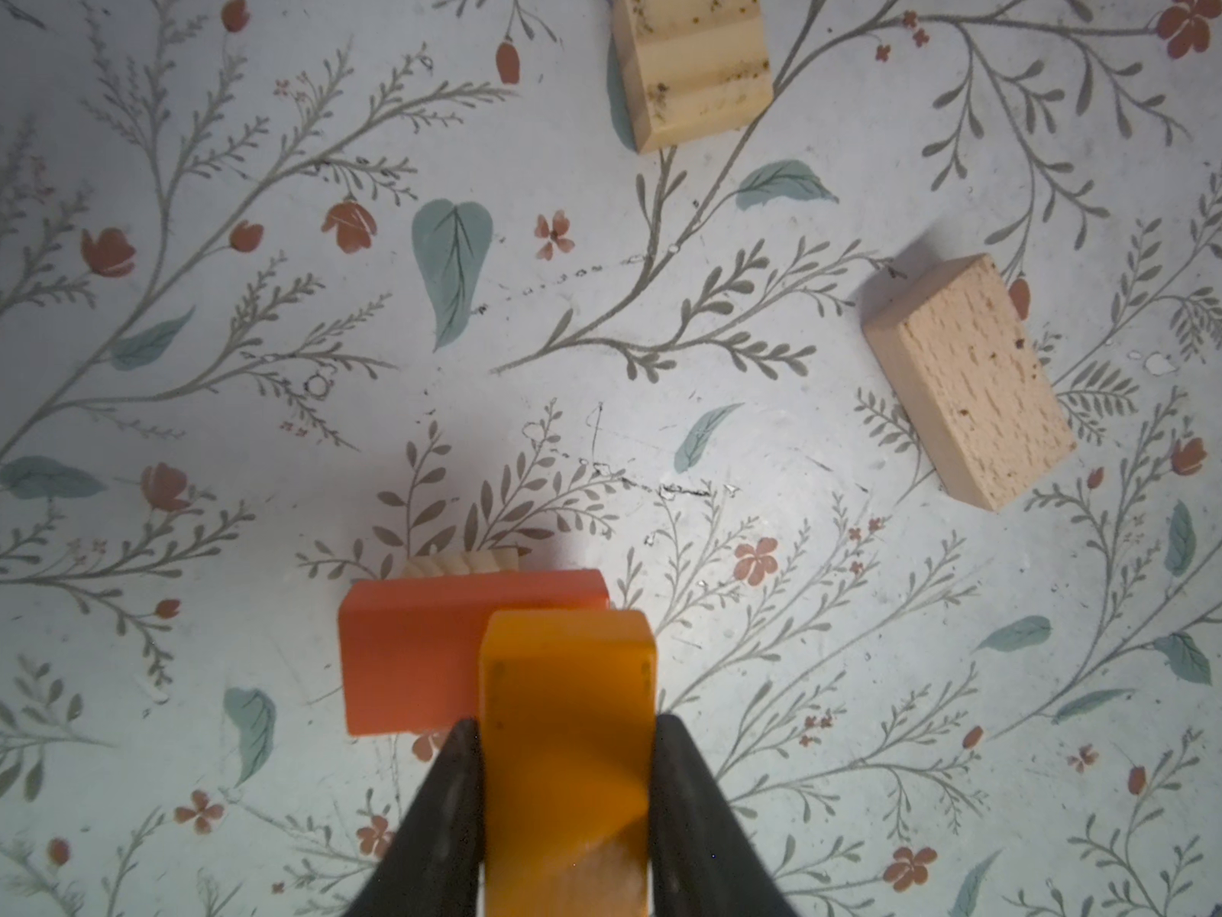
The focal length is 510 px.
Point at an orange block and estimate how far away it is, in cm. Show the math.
Pixel: (567, 670)
Edges: (484, 763), (650, 763)
Size in the image = 650 - 484 = 166 px
Actual size ~ 2.7 cm
Depth = focal length * actual size / size in the image = 510 * 2.7 / 166 = 8.3 cm
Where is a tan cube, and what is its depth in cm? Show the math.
Pixel: (949, 338)
Edges: (919, 280), (1027, 488)
Size in the image = sqrt((1027 - 919)**2 + (488 - 280)**2) = 234 px
Actual size ~ 6.2 cm
Depth = focal length * actual size / size in the image = 510 * 6.2 / 234 = 13.5 cm
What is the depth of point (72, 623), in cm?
13.4
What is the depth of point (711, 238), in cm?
13.6
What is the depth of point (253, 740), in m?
0.145
